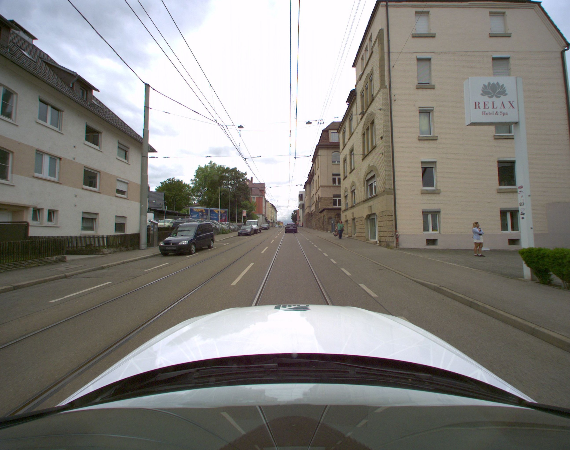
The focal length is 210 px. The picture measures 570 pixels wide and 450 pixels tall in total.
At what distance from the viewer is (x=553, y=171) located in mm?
12787

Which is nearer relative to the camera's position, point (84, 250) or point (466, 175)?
point (84, 250)

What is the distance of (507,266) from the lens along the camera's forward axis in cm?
712

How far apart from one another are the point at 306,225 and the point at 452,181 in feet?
185

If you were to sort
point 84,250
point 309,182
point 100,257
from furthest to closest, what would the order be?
1. point 309,182
2. point 84,250
3. point 100,257

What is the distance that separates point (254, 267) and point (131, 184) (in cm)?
1642

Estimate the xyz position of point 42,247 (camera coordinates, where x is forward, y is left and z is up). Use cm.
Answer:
(788, 913, -88)

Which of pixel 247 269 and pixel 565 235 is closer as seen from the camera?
pixel 247 269

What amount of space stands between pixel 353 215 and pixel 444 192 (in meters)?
7.26

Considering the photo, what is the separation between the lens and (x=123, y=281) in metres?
5.96

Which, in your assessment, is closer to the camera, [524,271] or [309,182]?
[524,271]

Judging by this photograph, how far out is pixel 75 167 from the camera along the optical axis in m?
13.3

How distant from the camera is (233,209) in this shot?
158 ft

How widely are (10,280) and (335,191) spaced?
37182 mm

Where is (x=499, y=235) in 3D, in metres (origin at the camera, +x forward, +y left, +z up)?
(12.57, -12.41, -0.69)

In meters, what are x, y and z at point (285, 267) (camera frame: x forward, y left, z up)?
(7.74, 0.11, -1.55)

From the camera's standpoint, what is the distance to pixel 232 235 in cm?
2836

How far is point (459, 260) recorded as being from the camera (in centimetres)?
836

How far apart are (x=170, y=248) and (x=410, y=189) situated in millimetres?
13707

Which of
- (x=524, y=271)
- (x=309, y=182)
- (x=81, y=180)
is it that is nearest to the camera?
(x=524, y=271)

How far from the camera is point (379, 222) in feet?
46.4

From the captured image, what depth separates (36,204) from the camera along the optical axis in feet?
36.4

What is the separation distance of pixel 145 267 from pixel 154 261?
146 cm
